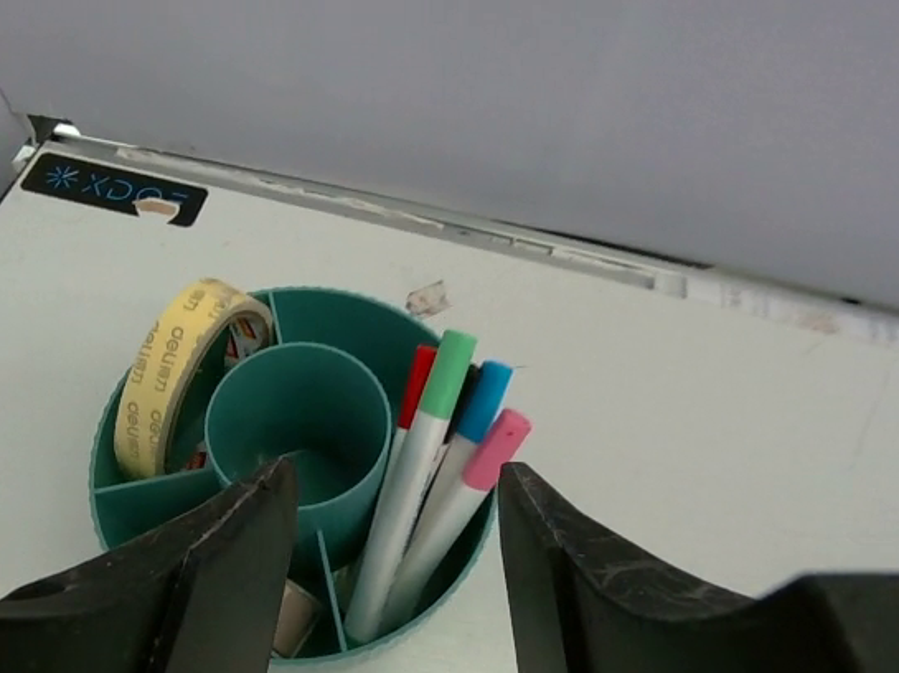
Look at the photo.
**how long the black label at column 58, row 177 in real life
Measure in m.**
approx. 0.112 metres

**The green-capped white marker at column 403, row 490 — depth, in m?**
approx. 0.234 metres

**Say how far the green-capped white marker at column 403, row 490 is from the round teal organizer at column 348, row 322. Measure in m.**
approx. 0.086 metres

